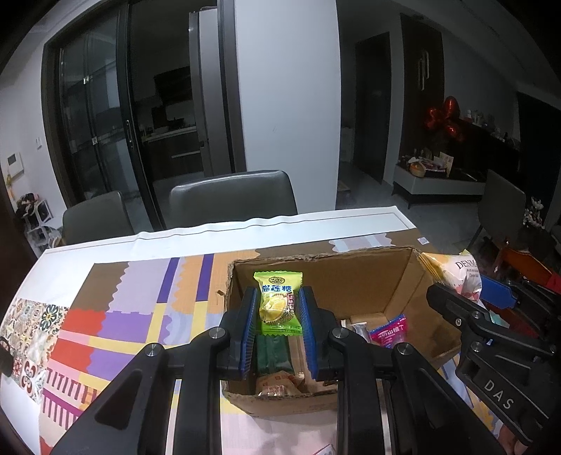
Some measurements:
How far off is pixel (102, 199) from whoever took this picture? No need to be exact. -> 0.6 m
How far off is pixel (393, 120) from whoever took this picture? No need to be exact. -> 2.0 m
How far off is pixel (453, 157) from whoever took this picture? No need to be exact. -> 1.8 m
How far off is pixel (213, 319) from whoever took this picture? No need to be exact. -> 0.3 m
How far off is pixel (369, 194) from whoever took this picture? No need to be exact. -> 2.3 m
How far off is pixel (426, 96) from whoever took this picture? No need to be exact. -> 1.6 m
